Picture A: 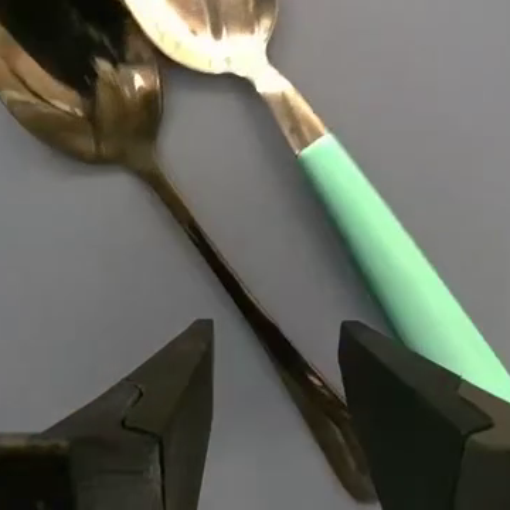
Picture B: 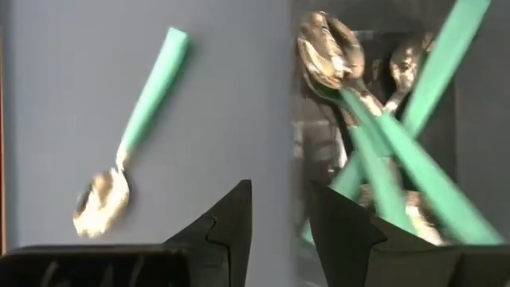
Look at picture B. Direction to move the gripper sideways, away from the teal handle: right.
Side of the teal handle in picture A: right.
